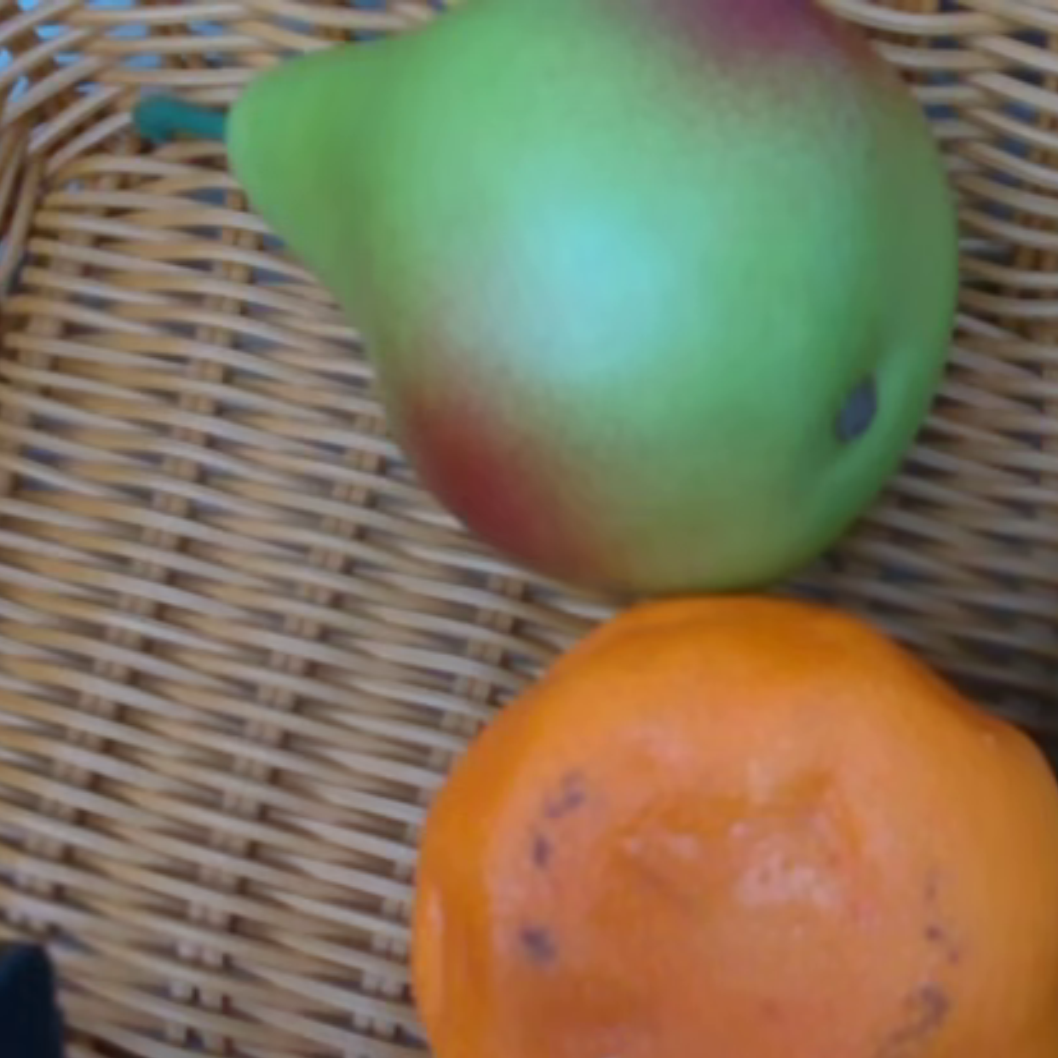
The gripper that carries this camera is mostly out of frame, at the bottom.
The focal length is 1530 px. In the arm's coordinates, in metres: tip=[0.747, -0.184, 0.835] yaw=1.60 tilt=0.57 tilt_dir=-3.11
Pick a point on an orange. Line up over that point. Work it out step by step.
Orange: at (752, 905)
Where the gripper would land: (677, 998)
Gap right in the image ≈ 0.007 m
Gap up in the image ≈ 0.008 m
Image right, in the arm's axes = (cos(yaw), sin(yaw)) = (cos(1.60), sin(1.60)) = (-0.029, 1.000)
Image up, in the arm's axes = (-sin(yaw), cos(yaw)) = (-1.000, -0.029)
Move = gap right × image right + gap up × image up = 0.007 × (-0.029, 1.000) + 0.008 × (-1.000, -0.029) = (-0.008, 0.007) m
Goal = tip + move = (0.747, -0.184) + (-0.008, 0.007) = (0.739, -0.177) m
Distance to move = √((-0.008)² + 0.007²) = 0.011 m
Lined up before moving (within 0.02 m)? 0.011 < 0.02, so yes
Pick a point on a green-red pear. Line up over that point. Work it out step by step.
Green-red pear: at (619, 284)
Where the gripper would land: (677, 998)
Gap right in the image ≈ -0.005 m
Gap up in the image ≈ 0.065 m
Image right, in the arm's axes = (cos(yaw), sin(yaw)) = (cos(1.60), sin(1.60)) = (-0.029, 1.000)
Image up, in the arm's axes = (-sin(yaw), cos(yaw)) = (-1.000, -0.029)
Move = gap right × image right + gap up × image up = -0.005 × (-0.029, 1.000) + 0.065 × (-1.000, -0.029) = (-0.065, -0.007) m
Goal = tip + move = (0.747, -0.184) + (-0.065, -0.007) = (0.682, -0.191) m
Distance to move = √((-0.065)² + (-0.007)²) = 0.065 m
Lined up before moving (within 0.02 m)? 0.065 ≥ 0.02, so no
